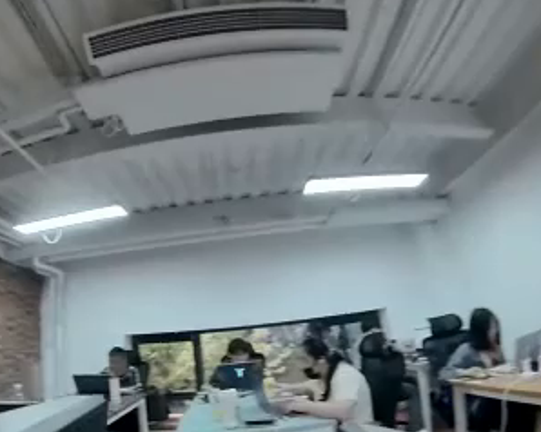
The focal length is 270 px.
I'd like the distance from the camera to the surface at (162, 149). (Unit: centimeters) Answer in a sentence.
The camera sees the surface at (162, 149) at a depth of 195.2 cm.
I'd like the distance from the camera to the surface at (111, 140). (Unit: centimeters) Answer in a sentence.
The camera sees the surface at (111, 140) at a depth of 185.0 cm.
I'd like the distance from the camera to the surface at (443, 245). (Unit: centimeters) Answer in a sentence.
The camera sees the surface at (443, 245) at a depth of 329.2 cm.
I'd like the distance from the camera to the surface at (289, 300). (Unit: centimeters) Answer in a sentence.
The camera sees the surface at (289, 300) at a depth of 342.8 cm.
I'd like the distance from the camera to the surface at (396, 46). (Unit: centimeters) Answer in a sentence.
The camera sees the surface at (396, 46) at a depth of 171.1 cm.
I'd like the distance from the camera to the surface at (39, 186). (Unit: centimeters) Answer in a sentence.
The camera sees the surface at (39, 186) at a depth of 229.4 cm.
